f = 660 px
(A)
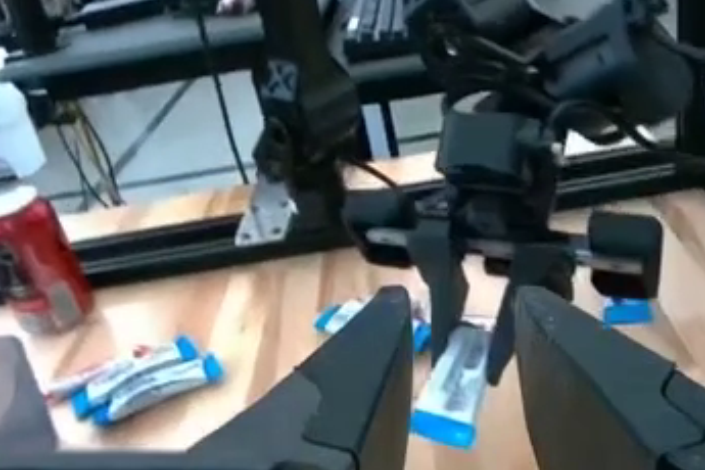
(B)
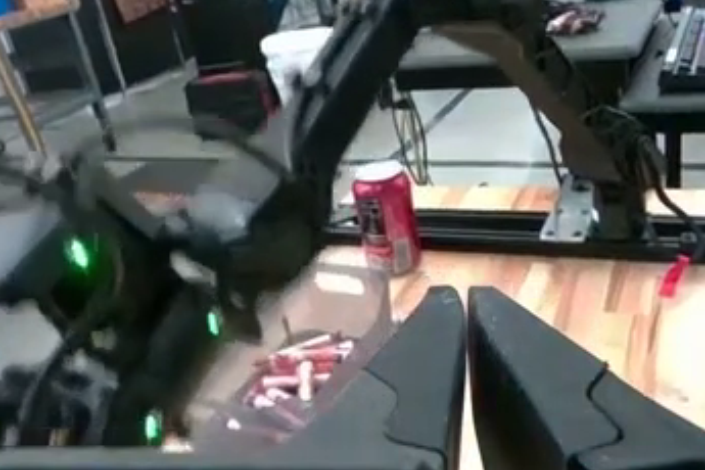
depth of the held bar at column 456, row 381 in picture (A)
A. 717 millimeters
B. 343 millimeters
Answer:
B. 343 millimeters
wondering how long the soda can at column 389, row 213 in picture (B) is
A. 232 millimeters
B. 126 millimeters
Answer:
B. 126 millimeters
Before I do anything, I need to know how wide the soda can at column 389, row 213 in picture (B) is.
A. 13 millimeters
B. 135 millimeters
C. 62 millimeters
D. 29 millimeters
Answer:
C. 62 millimeters
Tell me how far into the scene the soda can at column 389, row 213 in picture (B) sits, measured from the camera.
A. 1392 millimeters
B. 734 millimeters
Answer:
B. 734 millimeters
